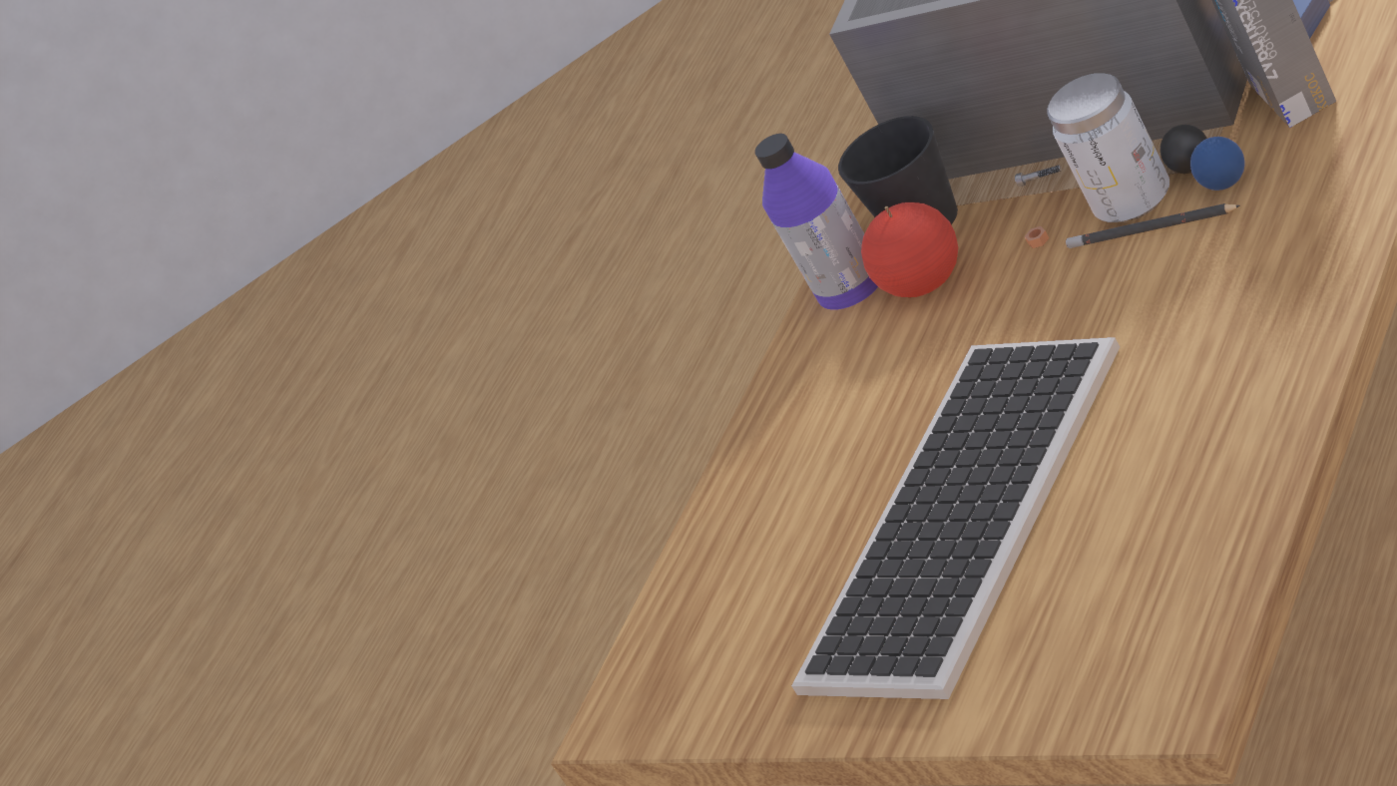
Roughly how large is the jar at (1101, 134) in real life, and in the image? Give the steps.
Real span ≈ 12.2 cm
Endpoints: (1074, 80), (1142, 215)
Span in the image = √((1142 - 1074)² + (215 - 80)²) = 151 px
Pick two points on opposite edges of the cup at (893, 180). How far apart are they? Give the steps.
Real span ≈ 7.8 cm
Endpoints: (854, 192), (943, 165)
Span in the image = √((943 - 854)² + (192 - 165)²) = 93 px
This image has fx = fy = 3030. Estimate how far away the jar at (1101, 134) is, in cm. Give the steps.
Depth = focal length · real span / span in the image = 3030 · 12.2 / 151 = 244.8 cm
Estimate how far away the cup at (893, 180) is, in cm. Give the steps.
Depth = focal length · real span / span in the image = 3030 · 7.8 / 93 = 254.1 cm
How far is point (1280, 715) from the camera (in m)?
3.186
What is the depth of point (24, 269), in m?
4.867
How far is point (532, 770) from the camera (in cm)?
370.4
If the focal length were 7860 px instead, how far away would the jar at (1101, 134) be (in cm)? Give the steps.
Depth = focal length · real span / span in the image = 7860 · 12.2 / 151 = 635.0 cm
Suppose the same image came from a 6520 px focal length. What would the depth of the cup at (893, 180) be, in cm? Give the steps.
Depth = focal length · real span / span in the image = 6520 · 7.8 / 93 = 546.8 cm
